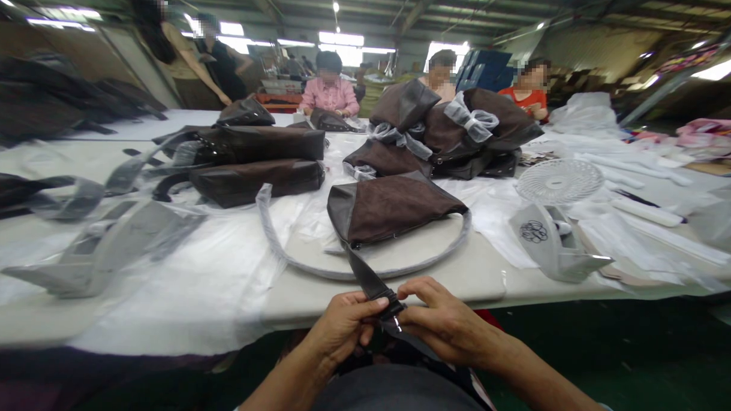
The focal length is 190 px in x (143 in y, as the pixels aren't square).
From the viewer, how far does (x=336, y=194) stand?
0.438 metres

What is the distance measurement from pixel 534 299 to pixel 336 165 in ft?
2.393

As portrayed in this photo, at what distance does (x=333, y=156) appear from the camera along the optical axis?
789 millimetres

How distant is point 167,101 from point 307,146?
217.2 centimetres

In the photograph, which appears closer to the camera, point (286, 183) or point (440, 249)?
point (440, 249)

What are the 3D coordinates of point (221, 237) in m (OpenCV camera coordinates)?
(-0.314, 0.091, 0.420)

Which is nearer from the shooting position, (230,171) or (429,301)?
(429,301)

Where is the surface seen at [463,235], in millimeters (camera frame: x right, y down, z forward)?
(226, 90, 423)

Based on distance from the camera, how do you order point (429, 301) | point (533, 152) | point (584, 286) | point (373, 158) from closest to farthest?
point (429, 301) < point (584, 286) < point (373, 158) < point (533, 152)

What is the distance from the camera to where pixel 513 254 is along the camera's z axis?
1.395 ft

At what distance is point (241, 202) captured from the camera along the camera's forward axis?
0.502m

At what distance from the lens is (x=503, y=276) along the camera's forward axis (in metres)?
0.382

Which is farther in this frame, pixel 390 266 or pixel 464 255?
pixel 464 255

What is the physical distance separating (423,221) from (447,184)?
29.6cm

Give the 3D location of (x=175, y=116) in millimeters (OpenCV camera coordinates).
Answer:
(-1159, -722, 1174)

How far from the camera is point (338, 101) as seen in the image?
1.466m

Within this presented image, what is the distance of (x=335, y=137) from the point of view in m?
1.040

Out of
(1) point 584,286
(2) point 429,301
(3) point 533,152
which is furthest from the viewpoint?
(3) point 533,152

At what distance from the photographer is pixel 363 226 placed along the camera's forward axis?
15.10 inches

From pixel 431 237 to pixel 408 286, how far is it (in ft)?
0.782

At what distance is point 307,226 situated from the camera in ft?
1.567

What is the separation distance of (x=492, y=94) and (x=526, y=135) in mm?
222

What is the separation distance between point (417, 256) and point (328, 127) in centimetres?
106.3
